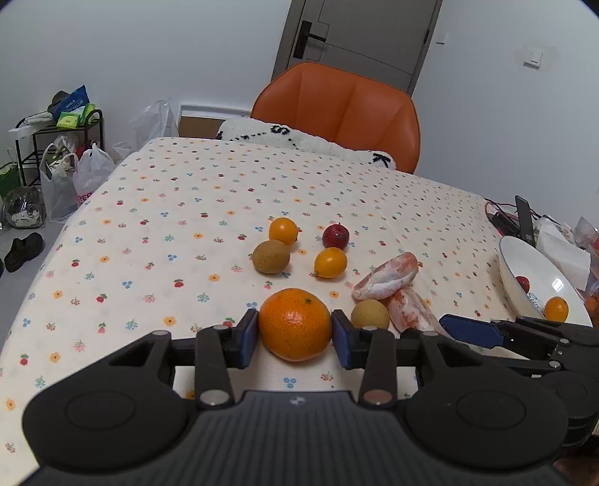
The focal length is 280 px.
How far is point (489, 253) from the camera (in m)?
0.340
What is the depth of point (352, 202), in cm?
33.9
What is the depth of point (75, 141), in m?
1.115
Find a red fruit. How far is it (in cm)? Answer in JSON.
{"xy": [336, 235], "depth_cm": 24.3}
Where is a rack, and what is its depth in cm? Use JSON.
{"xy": [90, 122], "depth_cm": 111.7}
